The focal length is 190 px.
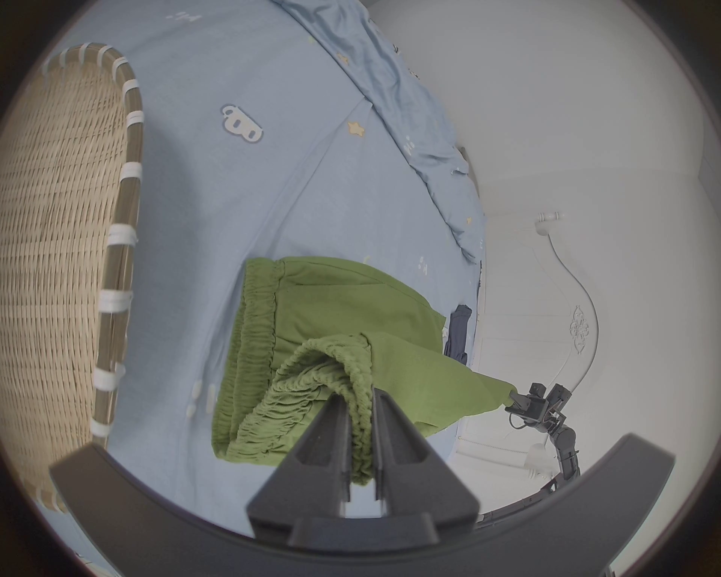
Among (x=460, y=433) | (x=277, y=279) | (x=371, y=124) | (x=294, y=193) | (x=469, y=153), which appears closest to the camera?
(x=277, y=279)

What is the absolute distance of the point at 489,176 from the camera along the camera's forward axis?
1277mm

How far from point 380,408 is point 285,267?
0.438ft

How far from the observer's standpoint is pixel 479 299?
1.008m

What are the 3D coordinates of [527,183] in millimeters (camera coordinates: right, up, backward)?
(1262, 795, -1071)

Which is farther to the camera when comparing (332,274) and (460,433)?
(460,433)

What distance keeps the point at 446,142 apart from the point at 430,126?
0.349 ft

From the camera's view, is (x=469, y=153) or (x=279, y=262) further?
(x=469, y=153)

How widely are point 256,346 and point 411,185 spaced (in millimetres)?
434

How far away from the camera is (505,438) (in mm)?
631

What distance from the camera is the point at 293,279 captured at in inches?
6.80

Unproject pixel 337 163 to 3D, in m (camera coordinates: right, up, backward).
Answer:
(-0.030, 0.171, -0.236)

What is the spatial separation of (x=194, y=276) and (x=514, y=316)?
3.888ft

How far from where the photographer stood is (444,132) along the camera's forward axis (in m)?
0.463

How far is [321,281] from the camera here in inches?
7.78

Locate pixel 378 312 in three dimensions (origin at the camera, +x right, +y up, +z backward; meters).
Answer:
(0.026, -0.032, -0.265)

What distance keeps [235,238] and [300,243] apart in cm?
6.8

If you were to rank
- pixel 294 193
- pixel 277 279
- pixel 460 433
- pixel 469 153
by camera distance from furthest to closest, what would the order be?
pixel 469 153 > pixel 460 433 > pixel 294 193 > pixel 277 279

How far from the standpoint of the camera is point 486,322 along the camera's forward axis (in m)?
0.932

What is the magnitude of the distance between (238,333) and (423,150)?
0.511m

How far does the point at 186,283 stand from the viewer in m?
0.117

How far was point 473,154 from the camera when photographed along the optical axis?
115.2 cm

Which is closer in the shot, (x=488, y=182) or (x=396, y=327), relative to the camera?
(x=396, y=327)
